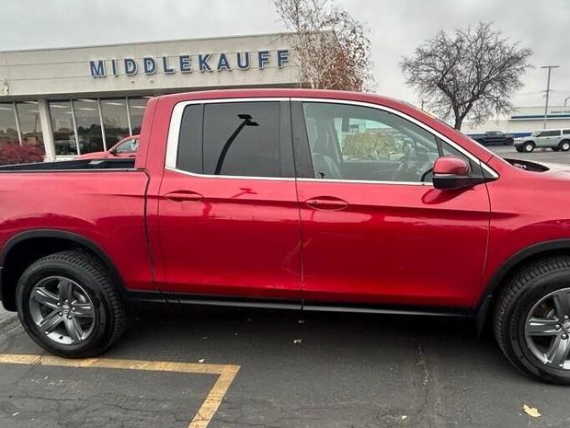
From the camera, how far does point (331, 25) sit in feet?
44.5

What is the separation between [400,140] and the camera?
2.93 meters

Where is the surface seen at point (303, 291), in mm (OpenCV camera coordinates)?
(132, 519, 2912)

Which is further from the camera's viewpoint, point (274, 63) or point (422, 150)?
point (274, 63)

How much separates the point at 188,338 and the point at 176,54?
1927cm

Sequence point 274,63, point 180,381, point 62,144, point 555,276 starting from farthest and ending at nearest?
point 62,144 → point 274,63 → point 180,381 → point 555,276

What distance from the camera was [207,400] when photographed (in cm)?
278

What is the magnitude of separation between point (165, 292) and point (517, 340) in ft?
7.88

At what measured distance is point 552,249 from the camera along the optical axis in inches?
99.8

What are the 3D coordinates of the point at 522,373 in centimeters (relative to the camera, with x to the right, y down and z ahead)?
(158, 106, 275)

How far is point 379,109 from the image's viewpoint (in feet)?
9.31

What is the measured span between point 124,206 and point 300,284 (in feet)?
4.27

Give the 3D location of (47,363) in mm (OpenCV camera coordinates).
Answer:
(-1765, 1114, 3392)

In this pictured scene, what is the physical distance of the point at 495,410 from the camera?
2490mm

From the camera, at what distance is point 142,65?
20935mm

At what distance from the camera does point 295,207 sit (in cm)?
277

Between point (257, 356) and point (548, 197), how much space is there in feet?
7.43

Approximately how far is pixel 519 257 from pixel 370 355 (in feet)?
4.21

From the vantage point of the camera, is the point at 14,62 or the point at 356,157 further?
the point at 14,62

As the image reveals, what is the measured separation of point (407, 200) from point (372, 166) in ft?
1.34

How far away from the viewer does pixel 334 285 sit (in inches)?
112

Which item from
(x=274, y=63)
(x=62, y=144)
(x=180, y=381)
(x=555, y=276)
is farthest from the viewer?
(x=62, y=144)
